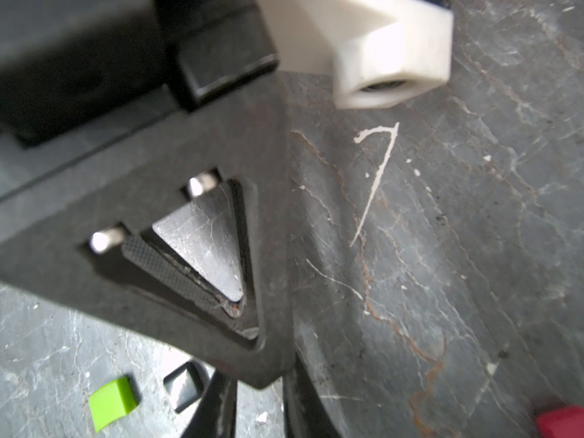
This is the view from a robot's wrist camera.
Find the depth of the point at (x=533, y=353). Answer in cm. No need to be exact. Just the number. 12
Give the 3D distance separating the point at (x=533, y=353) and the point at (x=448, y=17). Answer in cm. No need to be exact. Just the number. 13
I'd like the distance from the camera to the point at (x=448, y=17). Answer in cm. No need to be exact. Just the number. 8
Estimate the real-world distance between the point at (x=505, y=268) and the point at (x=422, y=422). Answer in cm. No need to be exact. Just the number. 8
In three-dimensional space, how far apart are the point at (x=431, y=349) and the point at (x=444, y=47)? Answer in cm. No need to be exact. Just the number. 12
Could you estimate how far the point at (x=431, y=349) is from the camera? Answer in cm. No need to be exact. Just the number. 12
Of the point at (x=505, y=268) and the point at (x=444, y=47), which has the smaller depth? point at (x=444, y=47)
